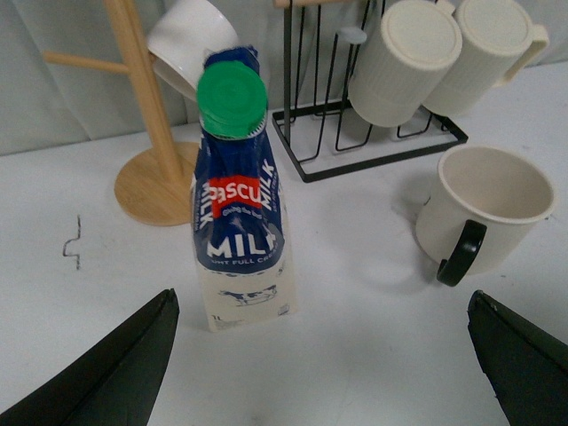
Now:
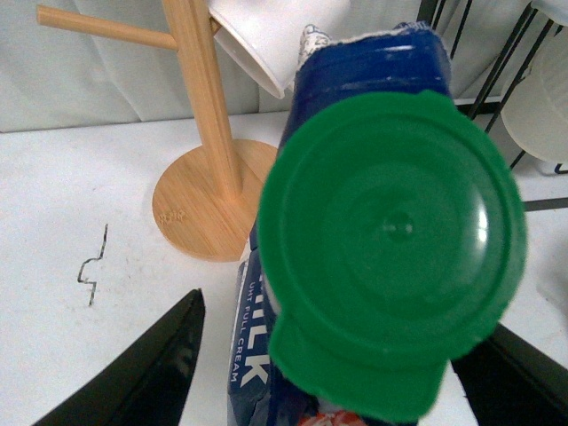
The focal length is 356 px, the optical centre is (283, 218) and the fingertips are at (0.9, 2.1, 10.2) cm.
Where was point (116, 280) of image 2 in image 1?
[95, 250]
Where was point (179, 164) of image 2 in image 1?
[131, 164]
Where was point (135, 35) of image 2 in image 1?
[98, 65]
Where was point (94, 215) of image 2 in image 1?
[66, 210]
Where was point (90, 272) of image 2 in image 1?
[73, 248]
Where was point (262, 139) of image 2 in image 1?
[192, 140]
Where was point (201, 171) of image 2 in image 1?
[150, 167]
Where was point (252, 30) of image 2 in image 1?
[178, 58]
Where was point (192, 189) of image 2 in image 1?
[144, 180]
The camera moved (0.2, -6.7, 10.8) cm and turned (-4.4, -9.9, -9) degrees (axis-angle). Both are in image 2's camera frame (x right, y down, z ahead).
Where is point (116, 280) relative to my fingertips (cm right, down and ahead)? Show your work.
In image 1: (95, 250)
Lens distortion: small
Without the rotation = (95, 250) rotated by (4.4, 9.9, 9) degrees = (167, 198)
Shift in y = 198 - 280 = -82 px
Pixels from centre = 198 - 218 = -20 px
Depth = (focal length * move down - pixels from centre * move ahead) / shift = (356 * (-6.7) - (-20) * 10.8) / (-82) = (-2385.2 - (-216)) / (-82) = -2169.2 / (-82) = 26.5 cm
Right of the camera ~ -12.6 cm
Down from the camera ~ 4.7 cm
From the fingertips = (right, down, depth) - fingertips = (-12.6, 4.7, 26.5) - (0.9, 2.1, 10.2) = (-13.5, 2.6, 16.3) cm
Would the fingertips close on that exact spot? no
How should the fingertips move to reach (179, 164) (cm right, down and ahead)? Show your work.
In image 1: (131, 164)
Lens distortion: small
Without the rotation = (131, 164) rotated by (4.4, 9.9, 9) degrees = (209, 122)
Shift in y = 122 - 164 = -42 px
Pixels from centre = 122 - 218 = -96 px
Depth = (focal length * move down - pixels from centre * move ahead) / shift = (356 * (-6.7) - (-96) * 10.8) / (-42) = (-2385.2 - (-1036.8)) / (-42) = -1348.4 / (-42) = 32.1 cm
Right of the camera = (x - centre x) * depth / focal length = (179 - 283) * 32.1 / 356 = -9.4 cm
Down from the camera = (y - centre y) * depth / focal length = (164 - 218) * 32.1 / 356 = -4.9 cm
From the fingertips = (right, down, depth) - fingertips = (-9.4, -4.9, 32.1) - (0.9, 2.1, 10.2) = (-10.3, -7.0, 21.9) cm
Would the fingertips close on that exact spot? no
